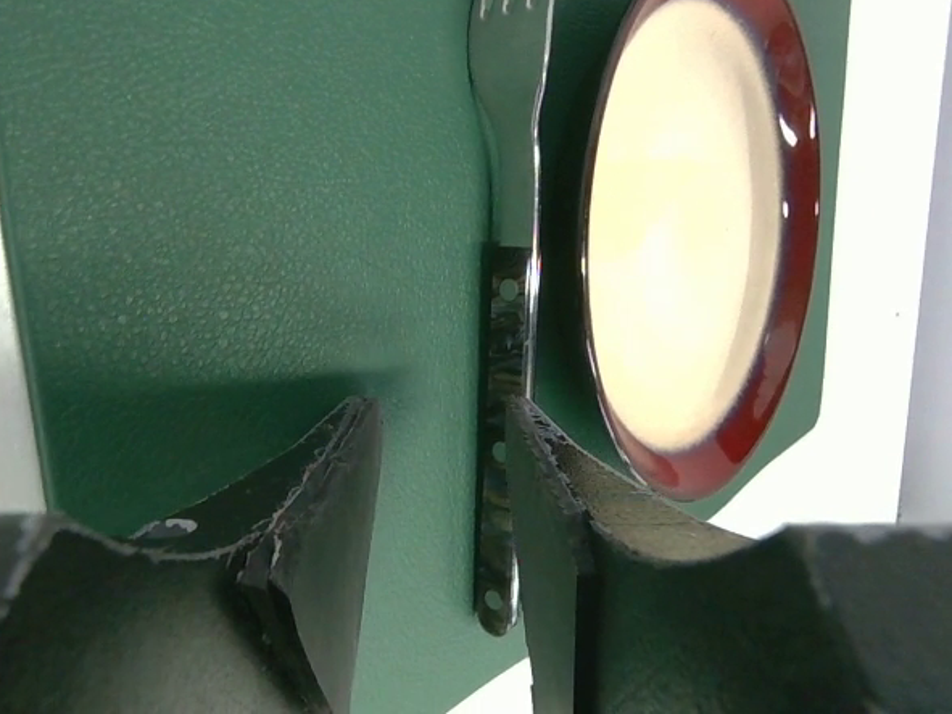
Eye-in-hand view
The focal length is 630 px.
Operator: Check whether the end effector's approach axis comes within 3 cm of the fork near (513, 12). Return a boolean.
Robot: False
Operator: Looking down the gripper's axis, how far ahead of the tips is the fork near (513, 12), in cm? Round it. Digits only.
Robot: 9
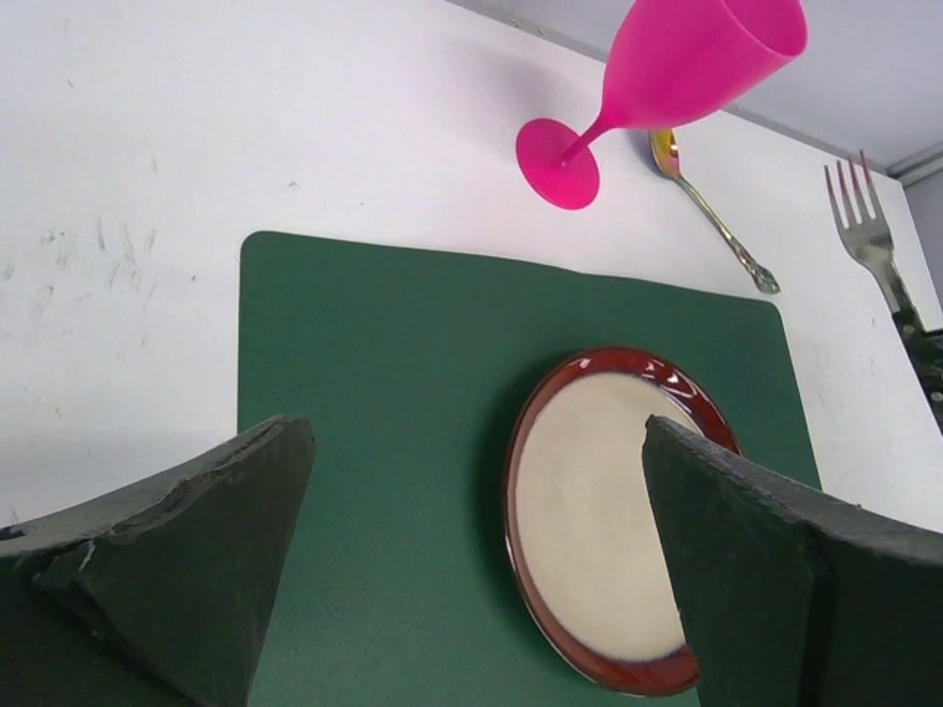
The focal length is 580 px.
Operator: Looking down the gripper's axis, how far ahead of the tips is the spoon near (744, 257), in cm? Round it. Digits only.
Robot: 32
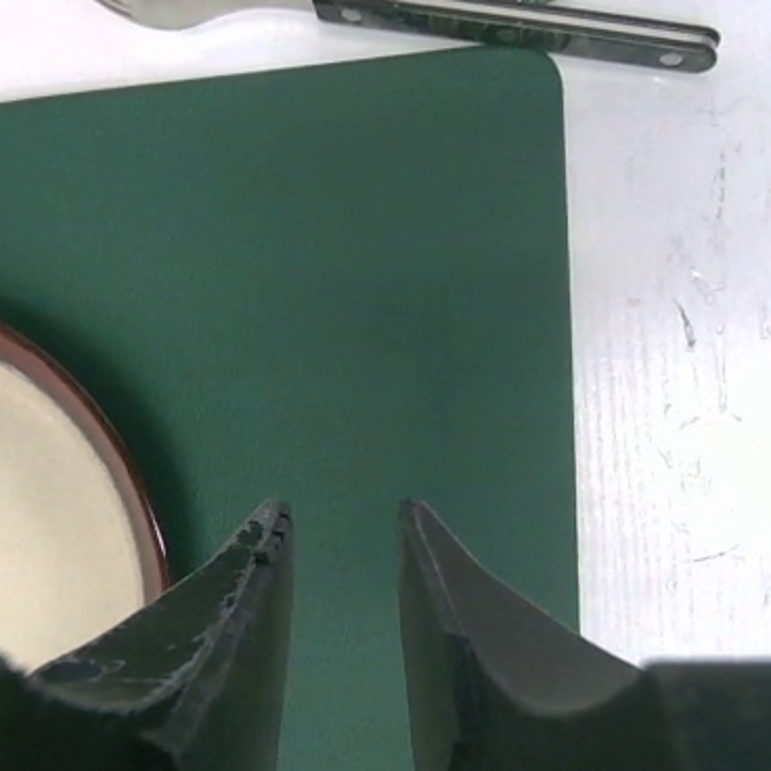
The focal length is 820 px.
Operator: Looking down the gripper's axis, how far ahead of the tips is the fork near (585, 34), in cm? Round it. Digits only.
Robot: 15
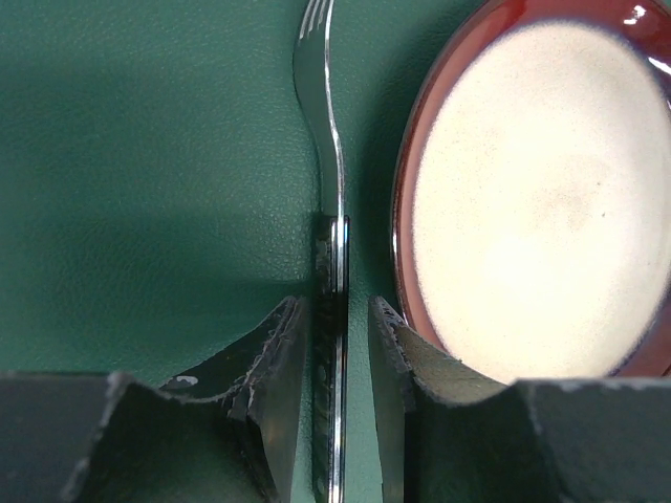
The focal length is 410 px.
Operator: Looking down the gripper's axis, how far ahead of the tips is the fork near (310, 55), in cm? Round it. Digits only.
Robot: 6
